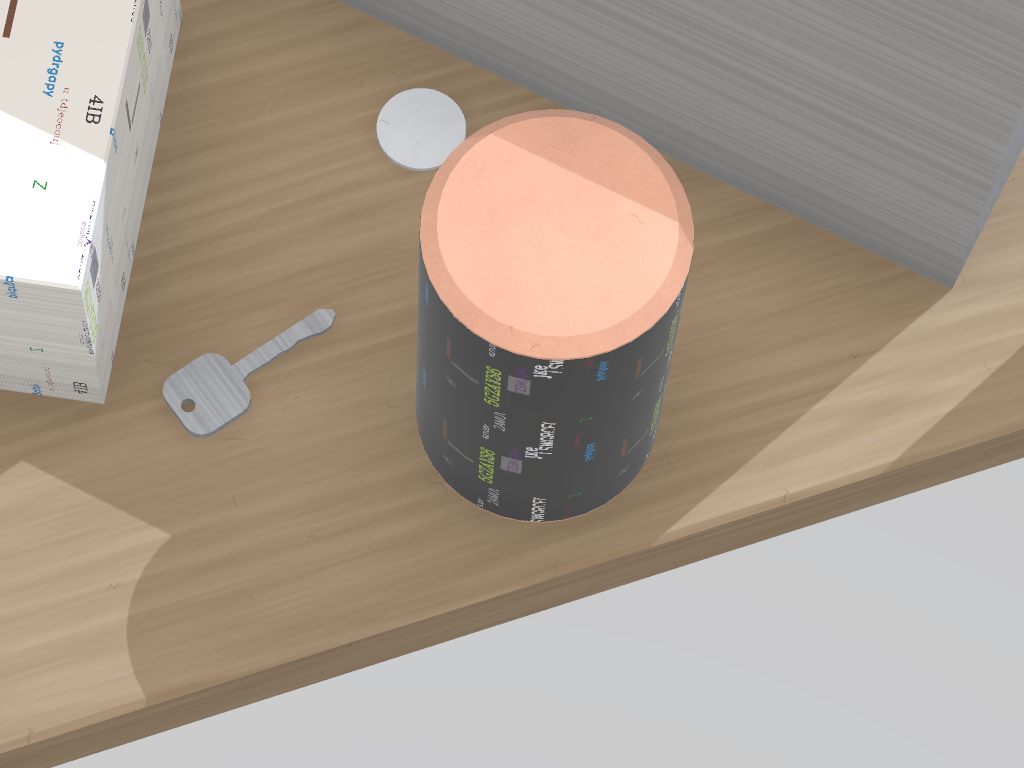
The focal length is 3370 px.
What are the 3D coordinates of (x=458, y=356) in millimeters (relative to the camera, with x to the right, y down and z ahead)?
(-13, -7, 821)

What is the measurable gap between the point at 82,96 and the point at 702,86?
0.166 meters

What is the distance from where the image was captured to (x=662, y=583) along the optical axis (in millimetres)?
1648

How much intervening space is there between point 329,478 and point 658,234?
147 mm

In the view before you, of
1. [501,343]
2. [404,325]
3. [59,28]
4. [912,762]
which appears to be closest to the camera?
[501,343]

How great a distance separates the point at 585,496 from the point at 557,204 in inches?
4.33

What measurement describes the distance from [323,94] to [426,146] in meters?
0.034

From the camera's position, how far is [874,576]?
5.425 feet

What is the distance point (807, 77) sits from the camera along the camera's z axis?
2.864 ft

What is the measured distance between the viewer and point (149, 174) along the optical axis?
940mm

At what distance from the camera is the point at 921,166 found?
0.885 meters

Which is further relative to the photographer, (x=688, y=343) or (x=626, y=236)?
(x=688, y=343)

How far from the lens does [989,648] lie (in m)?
1.642

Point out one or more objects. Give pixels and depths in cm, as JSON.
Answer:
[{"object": "key", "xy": [226, 381], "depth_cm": 91.6}]

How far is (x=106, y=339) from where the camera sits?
902 mm

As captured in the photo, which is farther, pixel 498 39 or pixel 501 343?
pixel 498 39

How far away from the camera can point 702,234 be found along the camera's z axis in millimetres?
941

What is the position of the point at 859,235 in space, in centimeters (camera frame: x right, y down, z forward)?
(9.6, -4.1, 93.6)
